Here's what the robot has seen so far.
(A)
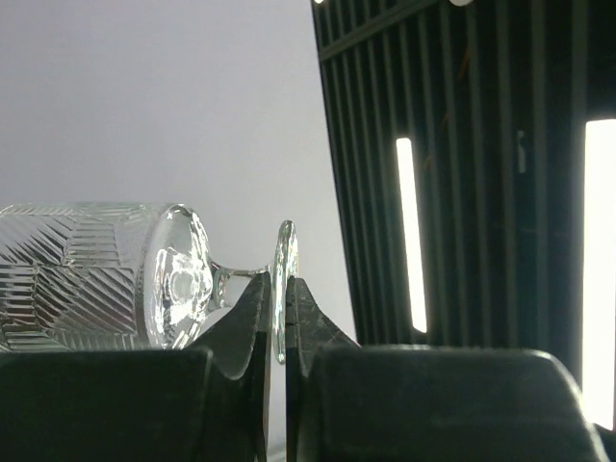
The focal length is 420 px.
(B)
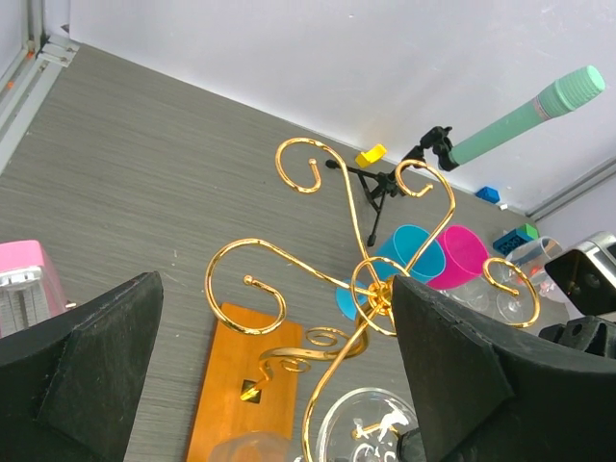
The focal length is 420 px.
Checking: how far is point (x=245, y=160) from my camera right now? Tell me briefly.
The image puts point (x=245, y=160) at a depth of 2.4 feet.

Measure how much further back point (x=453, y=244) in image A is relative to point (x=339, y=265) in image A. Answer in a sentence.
How much farther point (x=453, y=244) in image A is than point (x=339, y=265) in image A from the camera: 5.6 feet.

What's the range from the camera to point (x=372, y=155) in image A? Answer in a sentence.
From the lens, point (x=372, y=155) in image A is about 10.3 feet away.

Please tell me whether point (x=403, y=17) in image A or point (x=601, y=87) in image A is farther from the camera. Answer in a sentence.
Of point (x=403, y=17) in image A and point (x=601, y=87) in image A, the one with the larger depth is point (x=403, y=17) in image A.

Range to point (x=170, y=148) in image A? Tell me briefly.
Point (x=170, y=148) in image A sits 2.4 feet from the camera.

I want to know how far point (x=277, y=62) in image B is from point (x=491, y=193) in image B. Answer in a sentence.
Taking depth into account, point (x=277, y=62) in image B and point (x=491, y=193) in image B are 2.0 feet apart.

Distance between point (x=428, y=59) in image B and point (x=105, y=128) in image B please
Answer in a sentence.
The real-world distance between point (x=428, y=59) in image B and point (x=105, y=128) in image B is approximately 1.9 feet.

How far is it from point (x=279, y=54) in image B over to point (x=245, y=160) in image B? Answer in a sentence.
As the crow flies, point (x=279, y=54) in image B to point (x=245, y=160) in image B is 0.7 feet.

